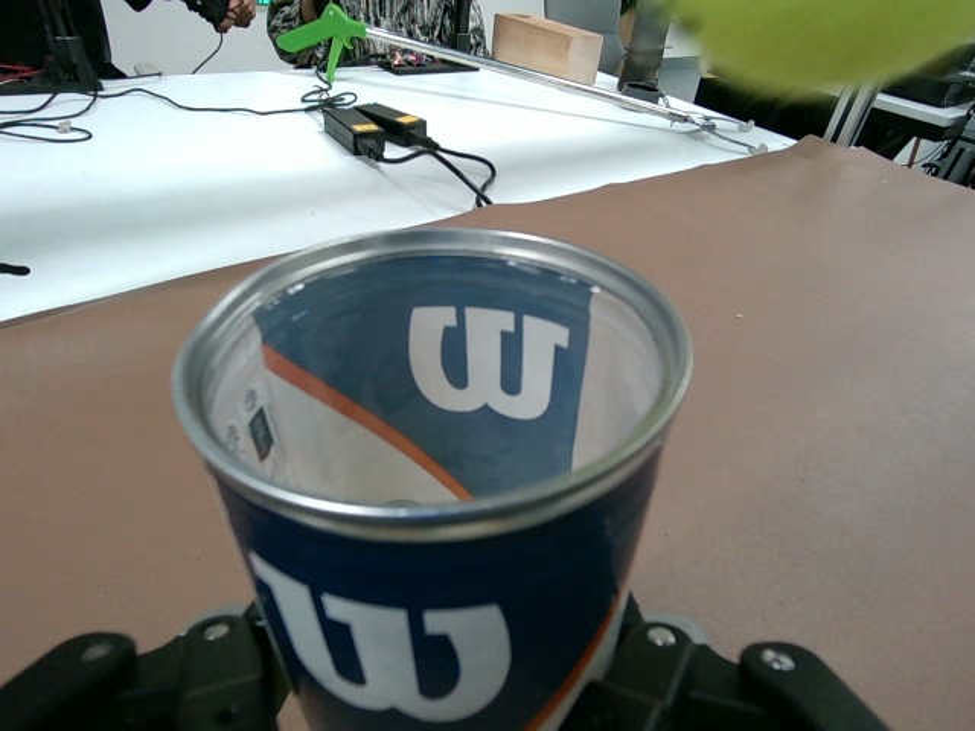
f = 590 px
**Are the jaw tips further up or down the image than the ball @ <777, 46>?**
down

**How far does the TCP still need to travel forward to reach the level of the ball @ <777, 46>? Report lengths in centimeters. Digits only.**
1.9

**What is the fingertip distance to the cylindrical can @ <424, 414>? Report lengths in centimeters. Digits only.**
5.4

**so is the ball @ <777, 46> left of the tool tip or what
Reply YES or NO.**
NO

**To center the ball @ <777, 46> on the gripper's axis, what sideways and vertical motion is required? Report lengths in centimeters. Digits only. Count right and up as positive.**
9.3, 15.5

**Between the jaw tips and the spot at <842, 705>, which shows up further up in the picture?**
the jaw tips

